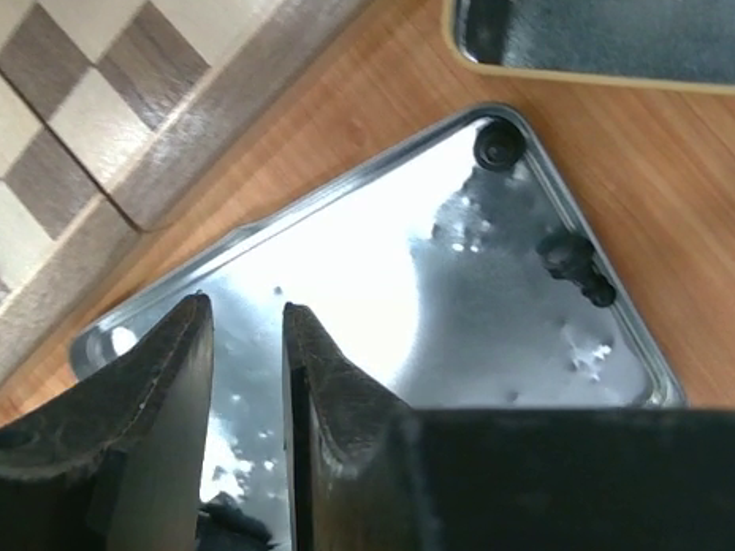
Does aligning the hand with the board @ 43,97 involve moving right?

No

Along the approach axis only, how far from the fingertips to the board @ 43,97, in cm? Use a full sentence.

The remaining forward travel before the fingers are even with the board @ 43,97 is 10.4 cm.

